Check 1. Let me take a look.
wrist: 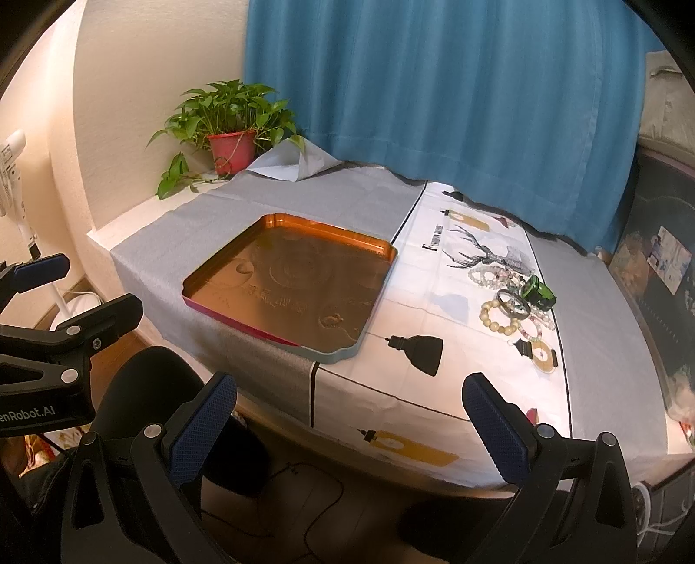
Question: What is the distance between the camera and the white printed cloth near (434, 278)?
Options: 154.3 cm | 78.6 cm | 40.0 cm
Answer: 40.0 cm

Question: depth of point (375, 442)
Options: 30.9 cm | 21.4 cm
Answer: 30.9 cm

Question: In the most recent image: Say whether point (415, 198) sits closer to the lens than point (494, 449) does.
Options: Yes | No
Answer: No

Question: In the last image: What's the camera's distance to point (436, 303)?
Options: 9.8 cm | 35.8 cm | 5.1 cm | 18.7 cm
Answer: 35.8 cm

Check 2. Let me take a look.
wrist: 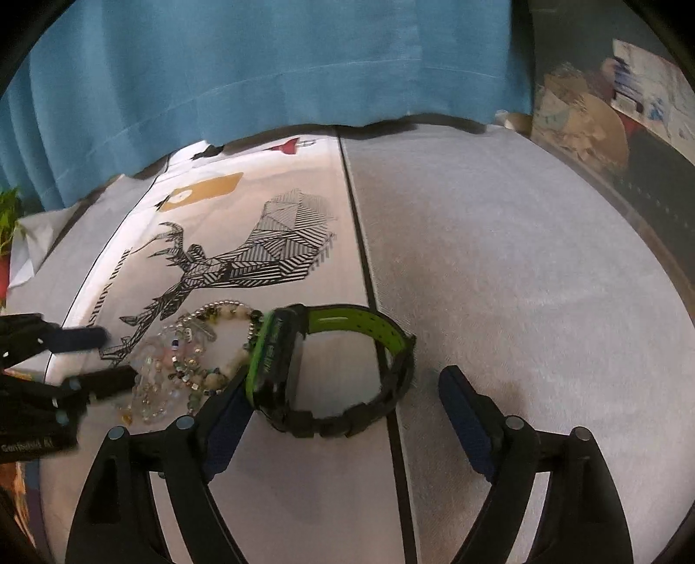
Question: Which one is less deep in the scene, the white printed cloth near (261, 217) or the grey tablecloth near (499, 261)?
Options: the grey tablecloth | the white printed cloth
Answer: the grey tablecloth

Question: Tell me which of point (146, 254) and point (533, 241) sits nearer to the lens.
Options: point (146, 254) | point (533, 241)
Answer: point (533, 241)

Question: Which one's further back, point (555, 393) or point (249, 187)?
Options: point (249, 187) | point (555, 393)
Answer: point (249, 187)

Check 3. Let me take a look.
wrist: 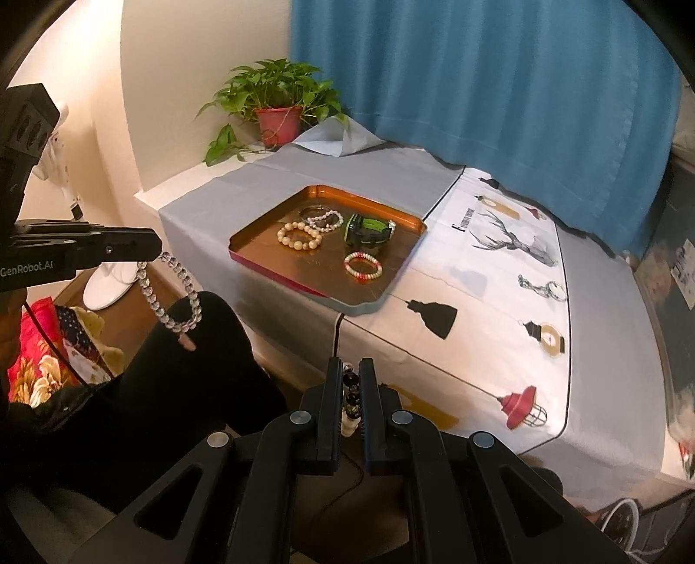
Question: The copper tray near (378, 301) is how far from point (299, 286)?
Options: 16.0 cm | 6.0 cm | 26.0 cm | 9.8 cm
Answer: 9.8 cm

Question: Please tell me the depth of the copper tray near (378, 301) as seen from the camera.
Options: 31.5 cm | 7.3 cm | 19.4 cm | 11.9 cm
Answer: 31.5 cm

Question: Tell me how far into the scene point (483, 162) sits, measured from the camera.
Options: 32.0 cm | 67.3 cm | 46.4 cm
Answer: 67.3 cm

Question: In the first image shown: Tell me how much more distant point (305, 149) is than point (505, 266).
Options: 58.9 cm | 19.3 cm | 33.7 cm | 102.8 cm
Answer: 19.3 cm

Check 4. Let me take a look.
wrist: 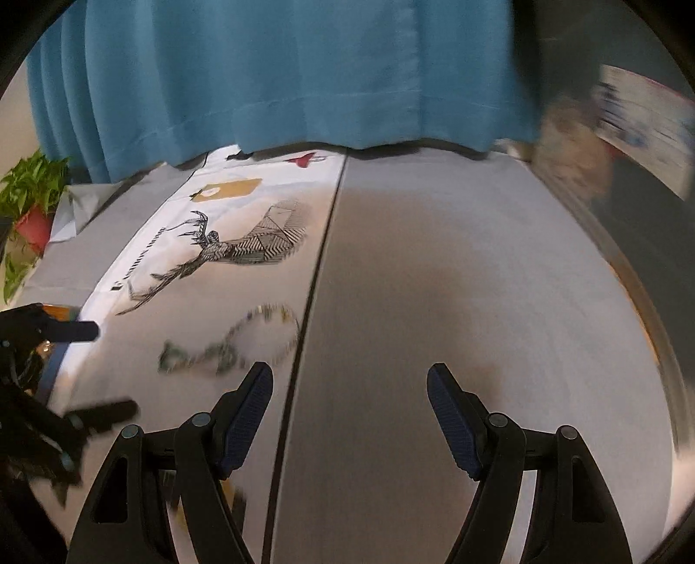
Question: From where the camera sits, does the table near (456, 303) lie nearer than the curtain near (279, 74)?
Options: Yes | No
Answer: Yes

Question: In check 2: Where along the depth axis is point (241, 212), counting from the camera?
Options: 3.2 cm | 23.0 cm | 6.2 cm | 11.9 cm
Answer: 23.0 cm

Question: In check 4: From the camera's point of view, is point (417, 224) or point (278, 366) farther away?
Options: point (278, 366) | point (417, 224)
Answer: point (417, 224)

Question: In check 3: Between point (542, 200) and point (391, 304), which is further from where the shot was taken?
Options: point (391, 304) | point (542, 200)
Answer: point (542, 200)

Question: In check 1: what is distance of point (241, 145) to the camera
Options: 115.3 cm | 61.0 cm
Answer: 61.0 cm

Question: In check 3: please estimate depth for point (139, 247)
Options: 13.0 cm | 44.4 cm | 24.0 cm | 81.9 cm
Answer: 13.0 cm

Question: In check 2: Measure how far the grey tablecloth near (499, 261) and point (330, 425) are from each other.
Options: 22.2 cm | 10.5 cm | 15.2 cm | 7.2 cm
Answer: 15.2 cm

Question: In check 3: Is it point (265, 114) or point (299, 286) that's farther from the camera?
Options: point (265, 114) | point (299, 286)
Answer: point (265, 114)

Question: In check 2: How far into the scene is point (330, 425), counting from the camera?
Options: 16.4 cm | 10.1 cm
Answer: 10.1 cm

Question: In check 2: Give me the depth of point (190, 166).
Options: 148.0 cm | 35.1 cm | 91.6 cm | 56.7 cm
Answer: 35.1 cm

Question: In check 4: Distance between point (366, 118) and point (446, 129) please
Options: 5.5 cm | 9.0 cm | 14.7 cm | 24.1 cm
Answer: 14.7 cm

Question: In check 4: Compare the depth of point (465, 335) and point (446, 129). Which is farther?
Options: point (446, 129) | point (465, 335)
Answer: point (446, 129)

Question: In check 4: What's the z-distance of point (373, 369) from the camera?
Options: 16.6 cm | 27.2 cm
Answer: 16.6 cm

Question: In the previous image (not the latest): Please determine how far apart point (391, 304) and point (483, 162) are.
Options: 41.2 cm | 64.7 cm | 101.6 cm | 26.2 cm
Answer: 64.7 cm

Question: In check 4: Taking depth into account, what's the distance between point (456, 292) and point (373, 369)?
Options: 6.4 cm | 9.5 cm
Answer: 9.5 cm

